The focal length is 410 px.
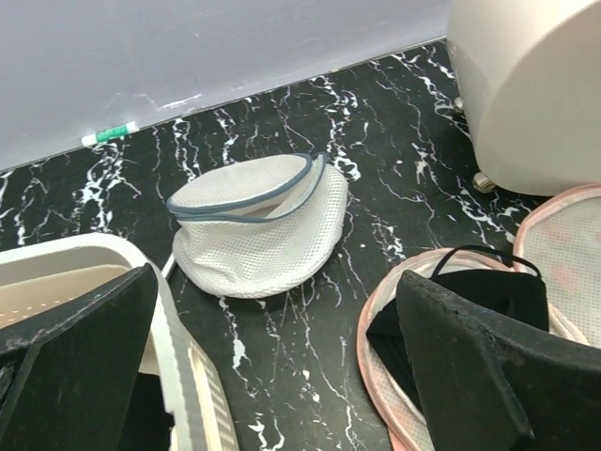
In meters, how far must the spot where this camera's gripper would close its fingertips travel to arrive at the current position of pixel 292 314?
0.261

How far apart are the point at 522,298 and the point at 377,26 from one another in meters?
0.432

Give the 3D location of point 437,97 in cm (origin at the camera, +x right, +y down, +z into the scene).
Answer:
(18.1, -17.0, 54.9)

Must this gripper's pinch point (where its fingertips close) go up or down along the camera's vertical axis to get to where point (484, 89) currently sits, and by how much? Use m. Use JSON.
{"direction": "up", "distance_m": 0.133}

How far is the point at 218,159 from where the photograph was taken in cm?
52.4

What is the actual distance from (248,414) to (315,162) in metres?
0.257

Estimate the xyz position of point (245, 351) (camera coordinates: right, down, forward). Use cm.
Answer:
(-5.3, 12.0, 38.4)

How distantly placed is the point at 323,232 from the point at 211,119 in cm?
27.0

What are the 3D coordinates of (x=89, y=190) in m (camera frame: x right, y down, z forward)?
(-0.275, -0.046, 0.514)

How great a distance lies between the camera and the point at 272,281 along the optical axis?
0.379 m

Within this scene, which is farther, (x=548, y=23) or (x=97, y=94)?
(x=97, y=94)

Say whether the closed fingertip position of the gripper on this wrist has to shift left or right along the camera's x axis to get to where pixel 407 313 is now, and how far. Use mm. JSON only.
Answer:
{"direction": "right", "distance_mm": 46}

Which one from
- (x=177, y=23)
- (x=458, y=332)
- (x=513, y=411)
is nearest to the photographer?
(x=513, y=411)

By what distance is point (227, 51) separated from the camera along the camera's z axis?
1.805 ft

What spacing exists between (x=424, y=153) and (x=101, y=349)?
0.459 meters

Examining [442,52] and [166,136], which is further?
[442,52]

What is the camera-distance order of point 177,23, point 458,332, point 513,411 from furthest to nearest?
point 177,23 > point 458,332 > point 513,411

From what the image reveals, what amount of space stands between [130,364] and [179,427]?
6.7 cm

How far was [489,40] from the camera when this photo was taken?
342 millimetres

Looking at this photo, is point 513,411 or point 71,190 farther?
point 71,190

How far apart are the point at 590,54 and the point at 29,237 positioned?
1.914 ft

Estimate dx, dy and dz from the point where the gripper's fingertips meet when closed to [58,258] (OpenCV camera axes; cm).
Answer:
(-13.4, 0.0, 8.4)

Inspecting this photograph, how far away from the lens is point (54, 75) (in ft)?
1.642

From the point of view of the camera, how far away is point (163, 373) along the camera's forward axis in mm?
186

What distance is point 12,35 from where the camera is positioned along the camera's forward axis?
0.451 meters

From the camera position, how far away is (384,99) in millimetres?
558

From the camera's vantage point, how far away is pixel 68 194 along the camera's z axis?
51.3cm
